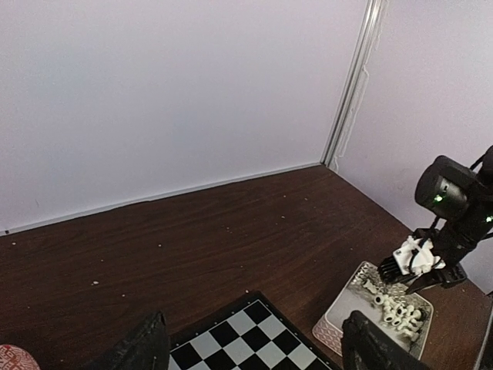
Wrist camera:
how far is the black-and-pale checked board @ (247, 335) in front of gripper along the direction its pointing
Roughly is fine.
~150 millimeters
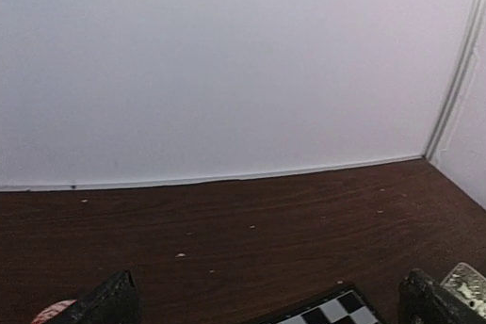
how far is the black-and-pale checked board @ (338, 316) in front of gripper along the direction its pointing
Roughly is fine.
~173 millimeters
